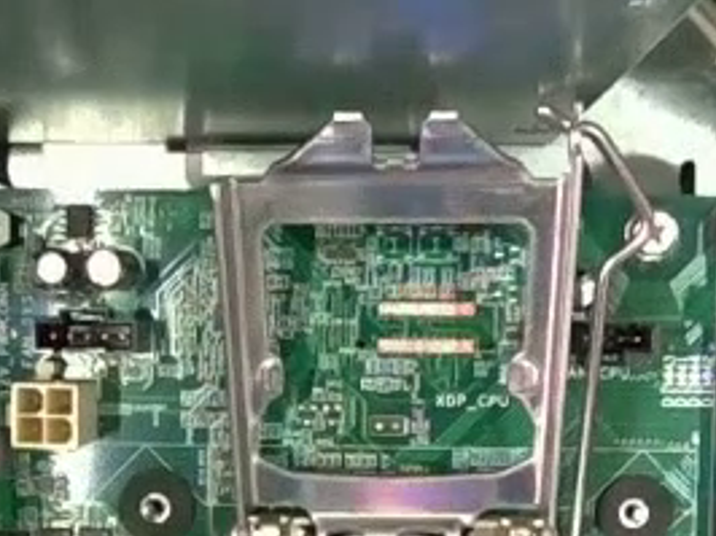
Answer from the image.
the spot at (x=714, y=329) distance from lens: 166 mm
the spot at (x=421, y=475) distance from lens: 164 mm
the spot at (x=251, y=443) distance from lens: 160 mm
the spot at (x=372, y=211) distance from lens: 144 mm
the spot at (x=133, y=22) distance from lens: 109 mm
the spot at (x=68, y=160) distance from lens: 174 mm
